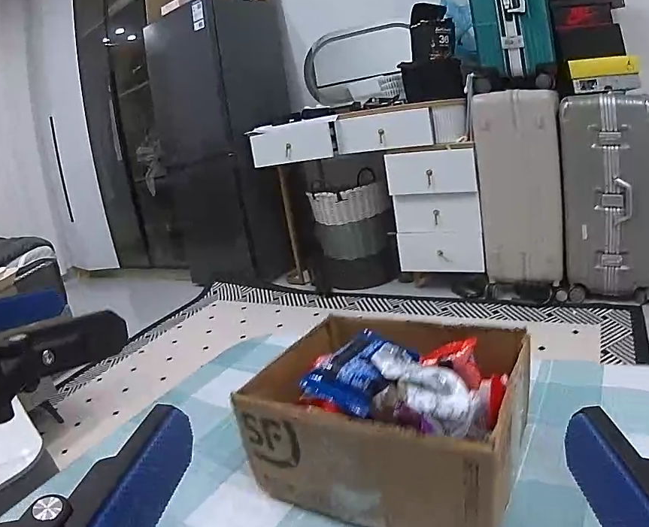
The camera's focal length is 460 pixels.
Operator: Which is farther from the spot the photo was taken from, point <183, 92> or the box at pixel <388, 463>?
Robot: Point <183, 92>.
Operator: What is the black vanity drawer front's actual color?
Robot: white
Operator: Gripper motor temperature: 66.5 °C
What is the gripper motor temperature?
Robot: 66.5 °C
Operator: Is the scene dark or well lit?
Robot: well lit
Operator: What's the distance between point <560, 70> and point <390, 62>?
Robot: 94cm.
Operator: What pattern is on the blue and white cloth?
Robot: checkered
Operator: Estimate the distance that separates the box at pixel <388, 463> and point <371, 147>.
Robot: 179cm.
